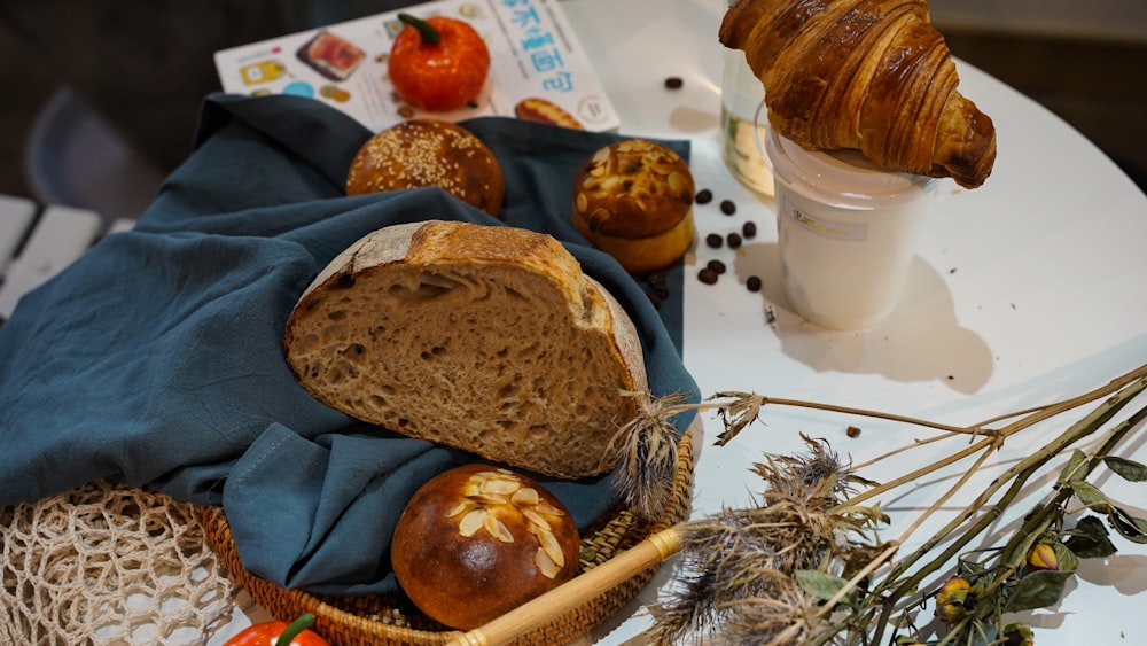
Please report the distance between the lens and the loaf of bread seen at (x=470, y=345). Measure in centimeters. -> about 88.6 cm
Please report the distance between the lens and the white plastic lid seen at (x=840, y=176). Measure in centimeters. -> about 90.4 cm
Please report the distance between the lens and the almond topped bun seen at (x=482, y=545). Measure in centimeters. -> about 82.9 cm
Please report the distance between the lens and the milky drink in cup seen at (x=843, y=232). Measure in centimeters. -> about 93.4 cm
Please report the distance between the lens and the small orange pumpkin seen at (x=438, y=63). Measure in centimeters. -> about 112.2 cm
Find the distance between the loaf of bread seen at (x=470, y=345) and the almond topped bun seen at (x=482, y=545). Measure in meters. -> about 0.118 m
